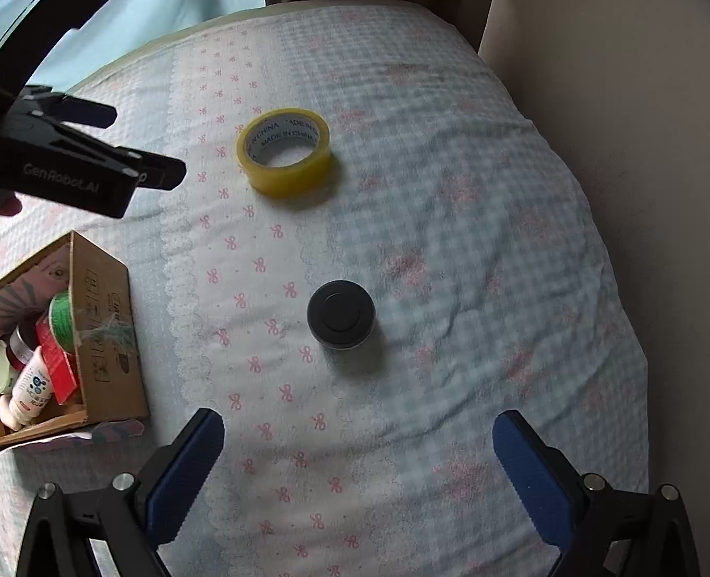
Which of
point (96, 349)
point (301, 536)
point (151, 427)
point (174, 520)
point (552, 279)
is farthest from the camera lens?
point (552, 279)

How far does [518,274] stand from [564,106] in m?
0.441

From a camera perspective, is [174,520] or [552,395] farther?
[552,395]

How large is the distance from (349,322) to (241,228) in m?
0.154

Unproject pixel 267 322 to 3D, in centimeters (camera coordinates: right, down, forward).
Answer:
(-8.0, 3.0, 28.4)

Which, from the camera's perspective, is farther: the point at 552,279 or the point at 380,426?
the point at 552,279

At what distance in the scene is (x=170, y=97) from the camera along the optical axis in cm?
36.0

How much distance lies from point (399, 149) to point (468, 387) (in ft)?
0.857

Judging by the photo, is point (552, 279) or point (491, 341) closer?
point (491, 341)

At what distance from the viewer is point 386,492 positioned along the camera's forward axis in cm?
23.6

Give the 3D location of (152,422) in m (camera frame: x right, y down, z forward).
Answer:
(-0.201, 0.126, 0.248)

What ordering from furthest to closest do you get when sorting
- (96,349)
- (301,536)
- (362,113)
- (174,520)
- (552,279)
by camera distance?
(362,113) → (552,279) → (301,536) → (96,349) → (174,520)

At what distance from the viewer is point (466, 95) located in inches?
15.01

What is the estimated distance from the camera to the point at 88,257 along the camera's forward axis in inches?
8.50

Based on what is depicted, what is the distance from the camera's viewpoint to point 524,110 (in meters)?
0.558

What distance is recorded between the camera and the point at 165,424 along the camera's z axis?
24.9 cm

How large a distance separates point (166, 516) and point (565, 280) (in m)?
0.386

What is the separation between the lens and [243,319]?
0.283 metres

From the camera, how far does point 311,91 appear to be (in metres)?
0.364

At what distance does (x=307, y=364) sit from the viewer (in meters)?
0.276

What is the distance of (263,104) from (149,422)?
0.394 m

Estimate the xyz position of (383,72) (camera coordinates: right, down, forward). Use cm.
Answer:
(3.9, -31.0, 38.0)

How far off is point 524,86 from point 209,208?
0.672m
